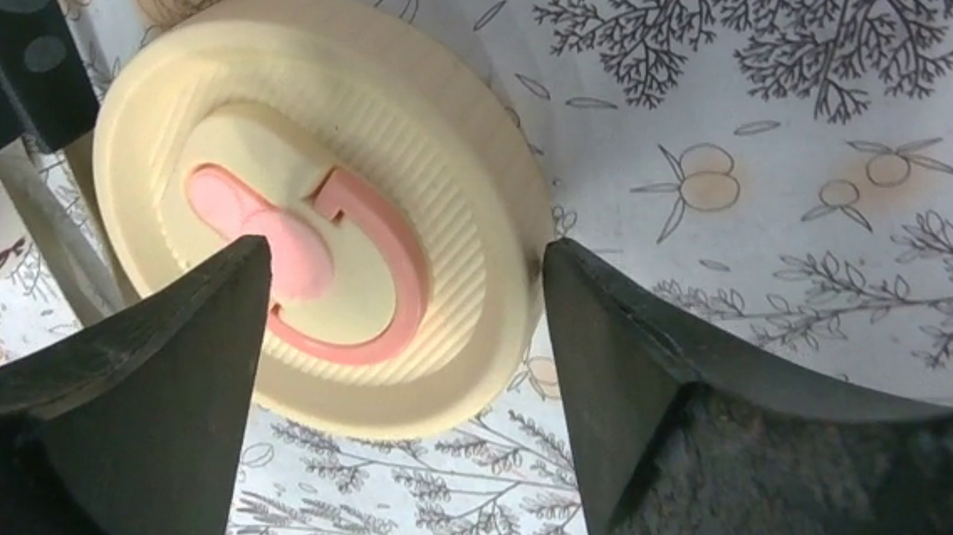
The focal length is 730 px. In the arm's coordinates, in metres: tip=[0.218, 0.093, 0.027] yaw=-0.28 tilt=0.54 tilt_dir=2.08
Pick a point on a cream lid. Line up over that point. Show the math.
Cream lid: at (301, 128)
Spot straight below the gripper: (414, 237)
Offset right in the picture ≈ -0.027 m
Offset up in the picture ≈ 0.020 m
Picture right, in the arm's axes = (cos(yaw), sin(yaw)) = (cos(-0.28), sin(-0.28)) = (0.961, -0.276)
Picture up, in the arm's axes = (-sin(yaw), cos(yaw)) = (0.276, 0.961)
Move = offset right × picture right + offset up × picture up = -0.027 × (0.961, -0.276) + 0.020 × (0.276, 0.961) = (-0.020, 0.027) m
Goal = tip + move = (0.218, 0.093) + (-0.020, 0.027) = (0.198, 0.120) m
Length of the move = √((-0.020)² + 0.027²) = 0.034 m
Already lined up (within 0.02 m)? 0.034 ≥ 0.02, so no
